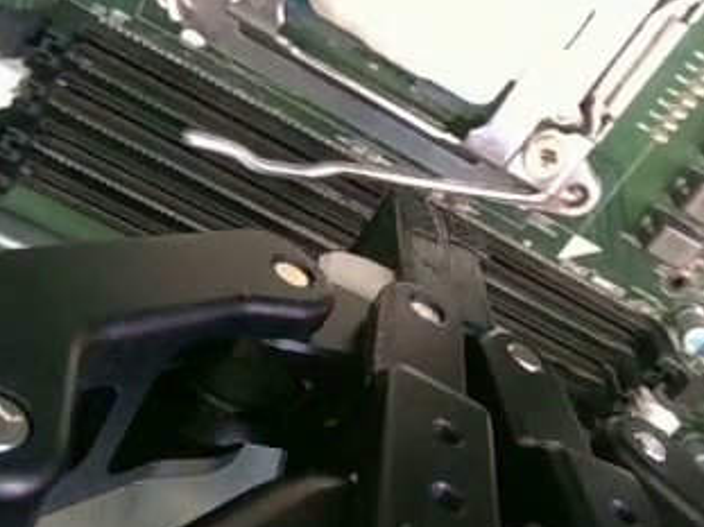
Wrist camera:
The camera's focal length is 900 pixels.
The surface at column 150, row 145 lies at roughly 0.176 metres from the camera.
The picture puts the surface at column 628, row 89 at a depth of 0.164 metres.
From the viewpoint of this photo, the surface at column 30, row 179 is 0.177 metres away.
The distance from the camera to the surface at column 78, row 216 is 0.185 metres.
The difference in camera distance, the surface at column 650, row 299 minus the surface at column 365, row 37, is 0.036 metres.
